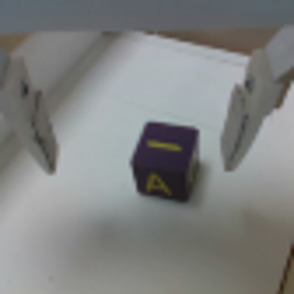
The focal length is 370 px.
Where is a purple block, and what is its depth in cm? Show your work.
Position in the image: (162, 159)
Endpoints: (160, 194), (170, 125)
Apparent size = √((170 − 160)² + (194 − 125)²) = 70 px
True size ≈ 4.4 cm
Distance from the camera = focal length × true size / apparent size = 370 × 4.4 / 70 = 23.3 cm
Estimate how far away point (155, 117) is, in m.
0.286
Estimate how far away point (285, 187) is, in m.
0.238
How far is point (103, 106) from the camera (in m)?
0.299
